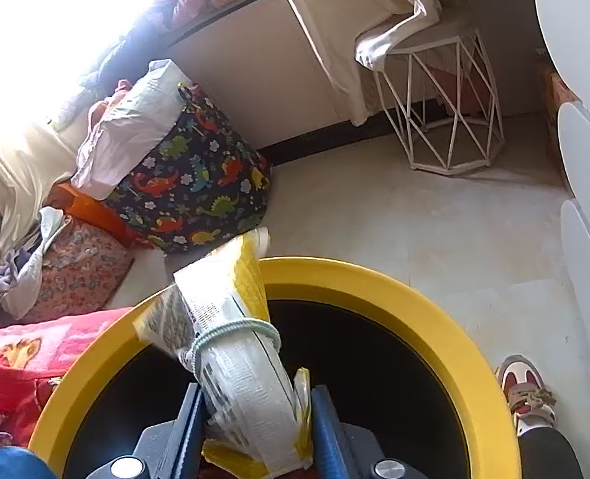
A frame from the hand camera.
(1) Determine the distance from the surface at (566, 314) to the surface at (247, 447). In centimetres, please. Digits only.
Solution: 75.6
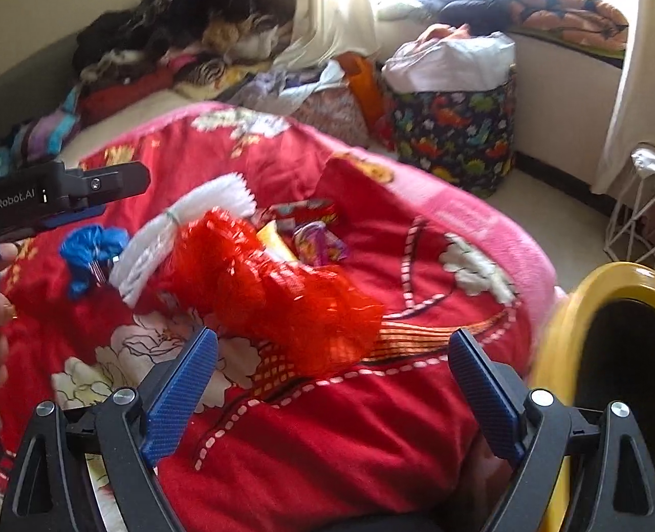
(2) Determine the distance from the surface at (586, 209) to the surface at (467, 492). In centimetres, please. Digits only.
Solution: 135.0
